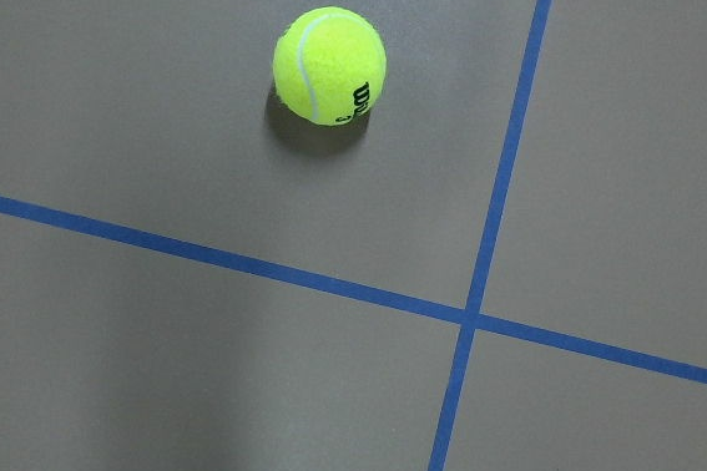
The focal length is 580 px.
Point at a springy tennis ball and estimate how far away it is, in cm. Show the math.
Position in the image: (328, 67)
Opposite edges: (292, 110), (368, 22)
Span in the image = sqrt((368 - 292)^2 + (110 - 22)^2) = 116 px
Actual span ≈ 6.7 cm
Depth = focal length * actual span / span in the image = 580 * 6.7 / 116 = 33.5 cm
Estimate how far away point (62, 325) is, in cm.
35.9
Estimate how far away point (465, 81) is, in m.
0.393
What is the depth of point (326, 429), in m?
0.372
